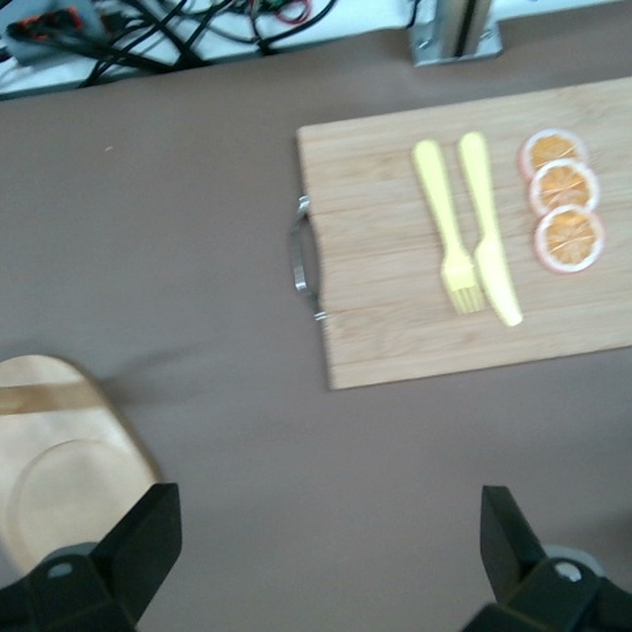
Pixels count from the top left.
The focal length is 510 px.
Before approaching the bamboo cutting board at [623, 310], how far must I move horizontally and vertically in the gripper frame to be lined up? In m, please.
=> 0.232 meters right / 0.049 meters up.
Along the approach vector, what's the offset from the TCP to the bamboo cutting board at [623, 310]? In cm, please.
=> 27.3 centimeters.
